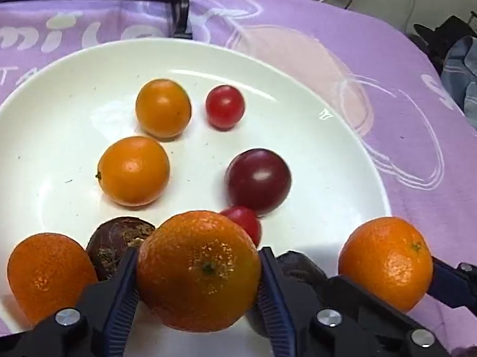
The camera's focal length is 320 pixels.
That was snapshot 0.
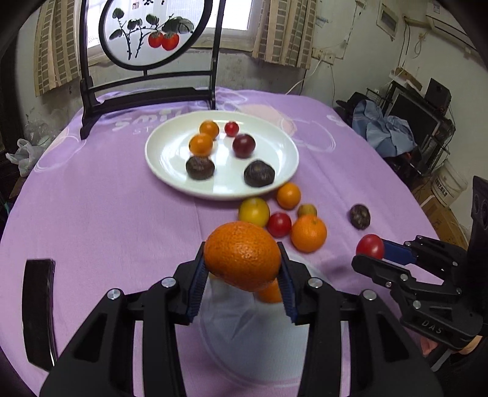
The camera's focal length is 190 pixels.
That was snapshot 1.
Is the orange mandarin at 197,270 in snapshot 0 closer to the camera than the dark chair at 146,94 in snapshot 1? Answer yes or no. Yes.
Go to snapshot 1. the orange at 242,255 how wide 42 millimeters.
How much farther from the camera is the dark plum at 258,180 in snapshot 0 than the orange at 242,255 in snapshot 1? 87 millimeters.
